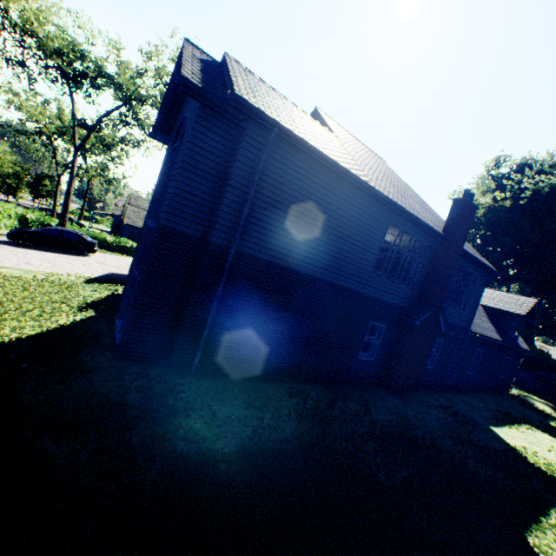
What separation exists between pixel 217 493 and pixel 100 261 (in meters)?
19.1

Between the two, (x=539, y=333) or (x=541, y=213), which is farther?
(x=539, y=333)

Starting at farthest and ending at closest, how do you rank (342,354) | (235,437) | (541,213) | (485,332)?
(541,213) → (485,332) → (342,354) → (235,437)

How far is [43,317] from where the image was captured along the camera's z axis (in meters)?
8.73

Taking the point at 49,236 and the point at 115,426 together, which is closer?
the point at 115,426

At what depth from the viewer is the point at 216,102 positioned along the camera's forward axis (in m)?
6.34

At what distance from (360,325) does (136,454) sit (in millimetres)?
8391

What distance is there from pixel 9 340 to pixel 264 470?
701 centimetres

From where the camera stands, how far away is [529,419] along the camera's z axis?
49.4ft

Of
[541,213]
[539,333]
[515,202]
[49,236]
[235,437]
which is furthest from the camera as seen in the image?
[539,333]

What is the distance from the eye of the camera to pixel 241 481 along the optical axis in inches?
187

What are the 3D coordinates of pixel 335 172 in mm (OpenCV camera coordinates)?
(1773, -3239, 8531)

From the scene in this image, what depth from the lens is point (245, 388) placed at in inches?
291

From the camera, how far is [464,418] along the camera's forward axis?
37.8 ft

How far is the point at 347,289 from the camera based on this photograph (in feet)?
32.9

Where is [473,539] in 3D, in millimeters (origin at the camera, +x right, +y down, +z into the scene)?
(3656, 4871, 5188)

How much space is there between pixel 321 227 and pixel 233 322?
404 centimetres

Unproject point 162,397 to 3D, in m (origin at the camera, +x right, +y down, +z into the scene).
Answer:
(-2.43, 2.52, 5.87)

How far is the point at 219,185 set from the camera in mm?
7480

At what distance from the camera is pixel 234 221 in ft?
24.1

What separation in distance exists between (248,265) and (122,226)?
43.9m

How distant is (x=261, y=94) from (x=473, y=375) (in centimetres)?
1922

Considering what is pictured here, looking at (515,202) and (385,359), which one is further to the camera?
(515,202)
